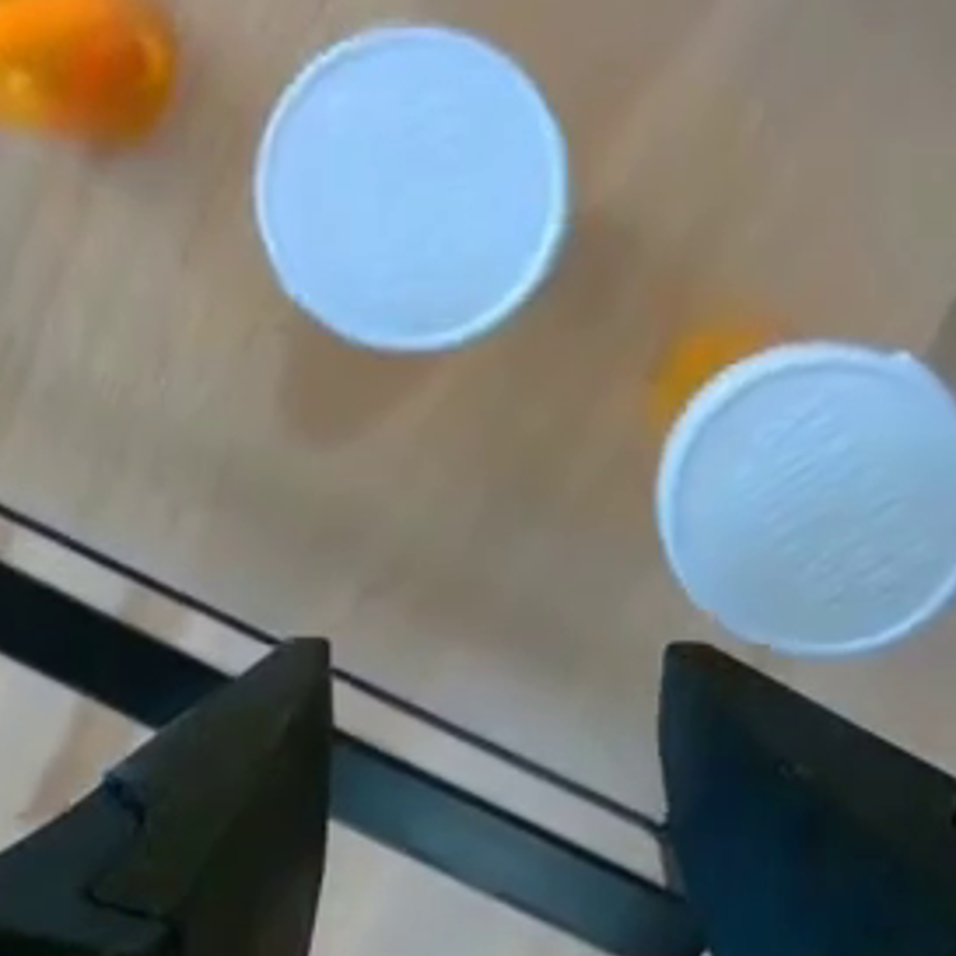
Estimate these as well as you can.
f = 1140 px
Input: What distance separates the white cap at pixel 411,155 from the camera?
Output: 93 mm
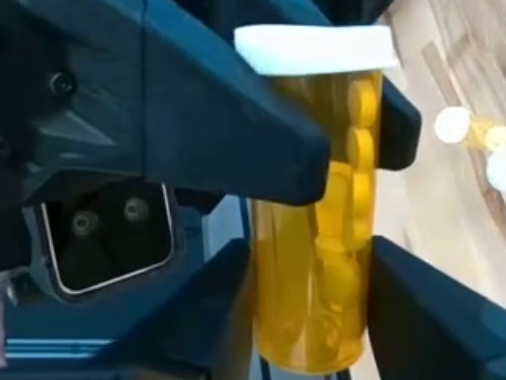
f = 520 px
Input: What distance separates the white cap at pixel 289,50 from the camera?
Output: 87 mm
